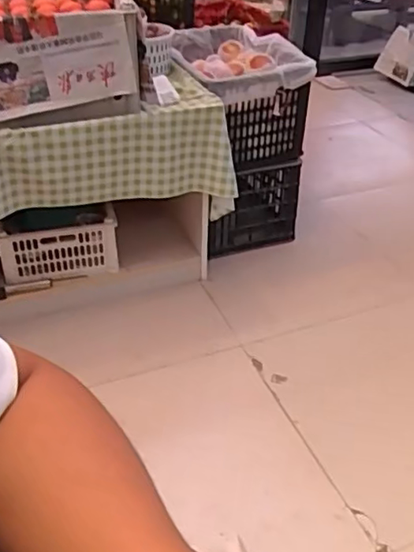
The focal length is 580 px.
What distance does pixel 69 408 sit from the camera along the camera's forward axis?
0.32 m

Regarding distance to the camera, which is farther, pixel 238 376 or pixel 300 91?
pixel 300 91

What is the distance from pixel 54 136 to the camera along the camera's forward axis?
4.164 feet

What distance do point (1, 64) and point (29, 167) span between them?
0.22m

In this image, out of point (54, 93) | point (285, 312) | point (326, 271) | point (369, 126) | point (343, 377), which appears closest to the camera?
point (54, 93)

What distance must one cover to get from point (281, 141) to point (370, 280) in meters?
0.48

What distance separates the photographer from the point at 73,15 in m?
1.19

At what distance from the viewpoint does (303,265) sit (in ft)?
5.76

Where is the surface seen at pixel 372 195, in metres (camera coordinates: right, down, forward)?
(0.578, -0.280, 2.040)

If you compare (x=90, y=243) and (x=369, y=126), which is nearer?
(x=90, y=243)

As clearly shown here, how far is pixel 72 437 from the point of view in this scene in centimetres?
29.6

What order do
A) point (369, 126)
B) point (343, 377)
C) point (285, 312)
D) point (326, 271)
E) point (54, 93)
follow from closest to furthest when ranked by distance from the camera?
point (54, 93) → point (343, 377) → point (285, 312) → point (326, 271) → point (369, 126)

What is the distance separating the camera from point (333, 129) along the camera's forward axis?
2473 mm

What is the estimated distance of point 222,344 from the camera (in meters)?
1.47

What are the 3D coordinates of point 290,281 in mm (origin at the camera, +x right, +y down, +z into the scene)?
(239, 14, 1675)

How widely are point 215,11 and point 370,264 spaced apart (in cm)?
117.2

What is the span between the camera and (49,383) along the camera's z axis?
33.4cm

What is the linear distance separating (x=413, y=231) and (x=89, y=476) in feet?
5.90

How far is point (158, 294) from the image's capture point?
1.62 m

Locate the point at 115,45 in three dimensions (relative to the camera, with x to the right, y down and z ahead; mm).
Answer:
(-198, -499, 1238)

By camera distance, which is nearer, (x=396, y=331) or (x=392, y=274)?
(x=396, y=331)

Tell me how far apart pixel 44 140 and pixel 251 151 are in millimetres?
635

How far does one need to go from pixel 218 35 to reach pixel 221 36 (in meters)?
0.01
